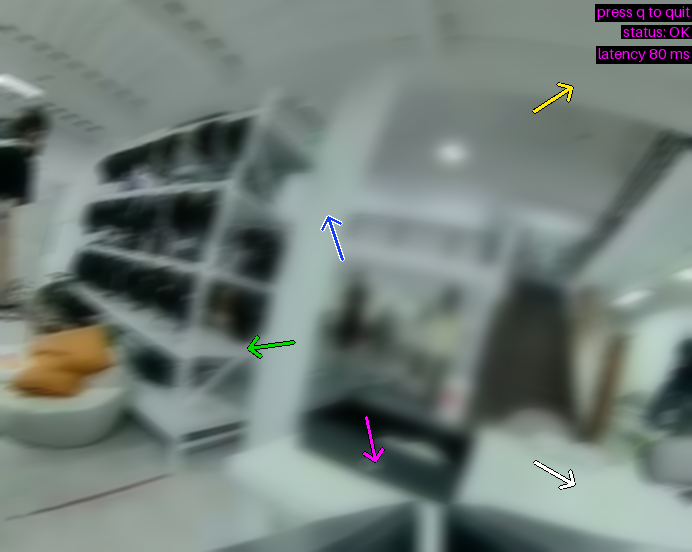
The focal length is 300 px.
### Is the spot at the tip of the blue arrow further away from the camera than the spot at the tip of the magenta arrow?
Yes.

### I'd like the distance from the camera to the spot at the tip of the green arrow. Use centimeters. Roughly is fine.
186 centimeters.

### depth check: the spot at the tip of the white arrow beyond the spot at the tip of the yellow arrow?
No.

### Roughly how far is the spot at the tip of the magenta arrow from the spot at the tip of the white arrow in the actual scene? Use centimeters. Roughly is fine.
43 centimeters.

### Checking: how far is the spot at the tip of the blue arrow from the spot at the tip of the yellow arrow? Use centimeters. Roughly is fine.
170 centimeters.

